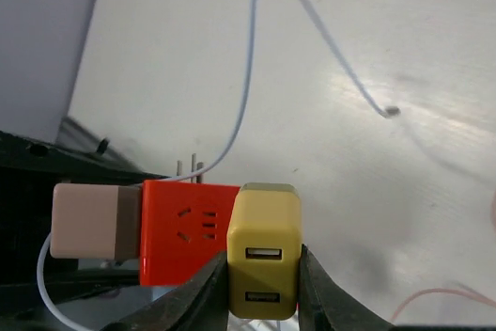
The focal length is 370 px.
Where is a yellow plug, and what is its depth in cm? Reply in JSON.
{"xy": [264, 229], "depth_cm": 12.9}
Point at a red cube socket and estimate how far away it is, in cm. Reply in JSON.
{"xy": [185, 215], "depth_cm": 21.0}
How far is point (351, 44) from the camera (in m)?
0.364
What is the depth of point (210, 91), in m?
0.484
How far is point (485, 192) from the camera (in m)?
0.291
